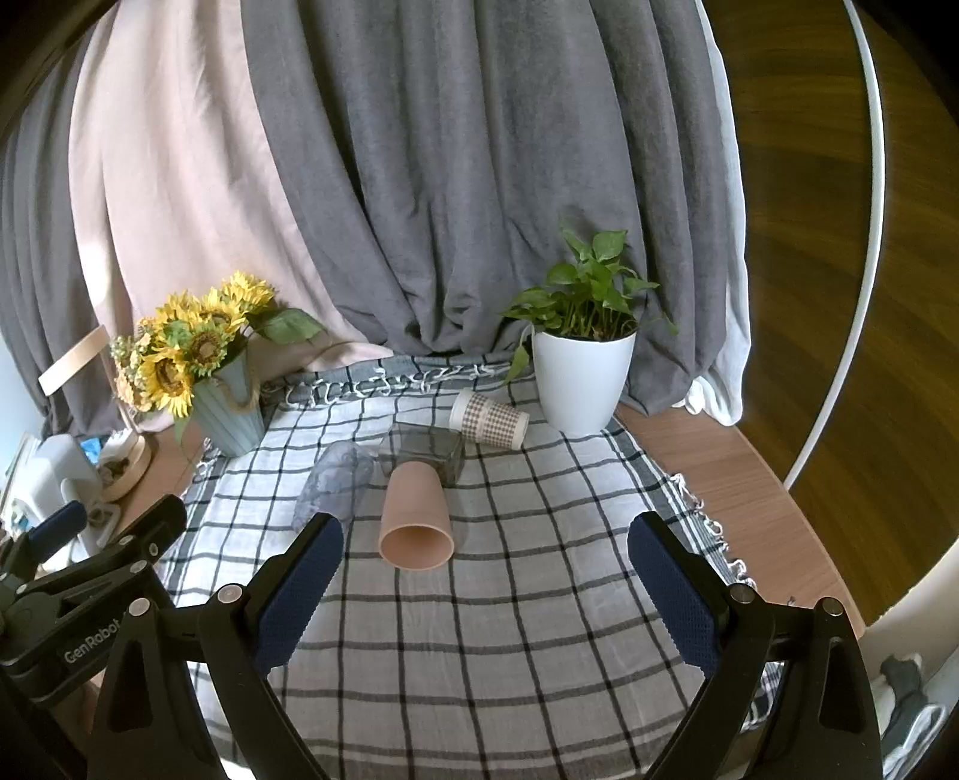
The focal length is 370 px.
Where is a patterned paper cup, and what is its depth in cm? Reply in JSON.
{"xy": [480, 418], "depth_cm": 47.2}
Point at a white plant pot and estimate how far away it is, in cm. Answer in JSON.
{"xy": [581, 377], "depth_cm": 44.5}
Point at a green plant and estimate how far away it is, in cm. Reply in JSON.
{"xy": [600, 277], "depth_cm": 36.8}
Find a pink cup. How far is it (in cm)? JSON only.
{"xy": [407, 518], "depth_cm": 32.7}
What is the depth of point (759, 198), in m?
0.33
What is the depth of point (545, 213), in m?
0.48
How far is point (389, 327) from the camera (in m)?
0.59
